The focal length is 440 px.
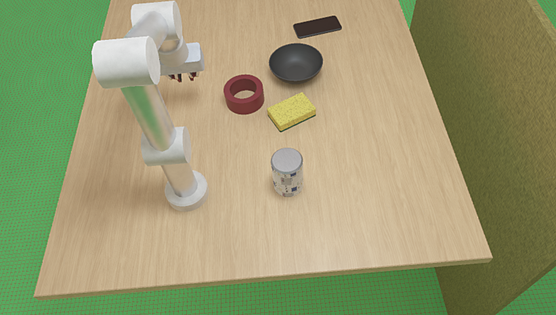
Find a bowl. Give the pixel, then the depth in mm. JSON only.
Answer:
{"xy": [296, 63], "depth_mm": 1319}

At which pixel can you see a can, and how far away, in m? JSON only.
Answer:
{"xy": [287, 171], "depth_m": 0.970}

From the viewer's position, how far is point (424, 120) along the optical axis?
1168mm

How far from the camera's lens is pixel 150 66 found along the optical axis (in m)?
0.700

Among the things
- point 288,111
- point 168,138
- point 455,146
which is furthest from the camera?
point 455,146

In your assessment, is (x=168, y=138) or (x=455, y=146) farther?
(x=455, y=146)

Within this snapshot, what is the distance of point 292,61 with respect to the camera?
51.97 inches

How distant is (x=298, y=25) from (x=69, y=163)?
2.648 ft

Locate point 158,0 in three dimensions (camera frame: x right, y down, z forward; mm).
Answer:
(-428, -560, 1555)

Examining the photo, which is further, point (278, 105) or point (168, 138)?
point (278, 105)

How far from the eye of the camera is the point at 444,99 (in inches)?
59.36

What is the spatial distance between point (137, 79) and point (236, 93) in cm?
58.0

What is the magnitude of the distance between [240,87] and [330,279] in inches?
36.56

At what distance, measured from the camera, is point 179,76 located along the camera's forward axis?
3.755 feet

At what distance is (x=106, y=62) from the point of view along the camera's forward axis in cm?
68.4

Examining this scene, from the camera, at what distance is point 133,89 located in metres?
0.732

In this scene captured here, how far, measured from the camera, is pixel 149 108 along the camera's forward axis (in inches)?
30.55

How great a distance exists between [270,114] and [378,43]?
446mm

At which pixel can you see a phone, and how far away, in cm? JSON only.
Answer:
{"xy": [317, 27], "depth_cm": 140.4}

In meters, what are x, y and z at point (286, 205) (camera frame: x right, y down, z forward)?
(0.021, 0.116, 1.046)
